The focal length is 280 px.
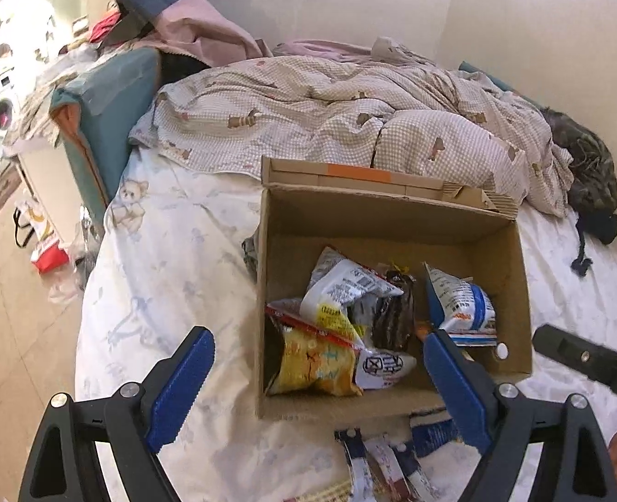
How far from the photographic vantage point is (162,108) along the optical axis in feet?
1.826

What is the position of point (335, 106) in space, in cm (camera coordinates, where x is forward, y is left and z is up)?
(56.3, -5.7, 31.6)

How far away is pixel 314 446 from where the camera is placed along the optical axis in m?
0.229

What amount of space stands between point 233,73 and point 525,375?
781mm

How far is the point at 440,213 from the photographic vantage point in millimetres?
264

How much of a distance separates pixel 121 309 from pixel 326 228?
0.270 m

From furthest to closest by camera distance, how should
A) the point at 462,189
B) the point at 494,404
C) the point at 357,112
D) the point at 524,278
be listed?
the point at 357,112, the point at 462,189, the point at 524,278, the point at 494,404

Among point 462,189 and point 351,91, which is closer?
point 462,189

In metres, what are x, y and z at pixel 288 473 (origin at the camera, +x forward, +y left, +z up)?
(0.206, 0.020, -0.209)

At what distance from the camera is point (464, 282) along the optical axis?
0.274 metres

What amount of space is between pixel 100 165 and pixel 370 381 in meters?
0.518

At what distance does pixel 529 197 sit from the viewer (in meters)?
0.548

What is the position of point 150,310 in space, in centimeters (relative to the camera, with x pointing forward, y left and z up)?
(29.9, 19.1, -7.0)

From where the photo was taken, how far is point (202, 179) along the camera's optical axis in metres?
0.472

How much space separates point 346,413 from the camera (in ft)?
0.631

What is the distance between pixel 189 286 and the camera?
332 millimetres

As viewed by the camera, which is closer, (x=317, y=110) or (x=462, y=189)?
(x=462, y=189)

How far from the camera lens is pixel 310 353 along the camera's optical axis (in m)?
0.240

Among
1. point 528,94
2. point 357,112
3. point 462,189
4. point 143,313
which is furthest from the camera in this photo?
point 528,94

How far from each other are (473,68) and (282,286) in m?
1.582

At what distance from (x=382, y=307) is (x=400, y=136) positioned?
0.334 meters

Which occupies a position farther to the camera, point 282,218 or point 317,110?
point 317,110

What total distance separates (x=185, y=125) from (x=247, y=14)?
1.099 metres
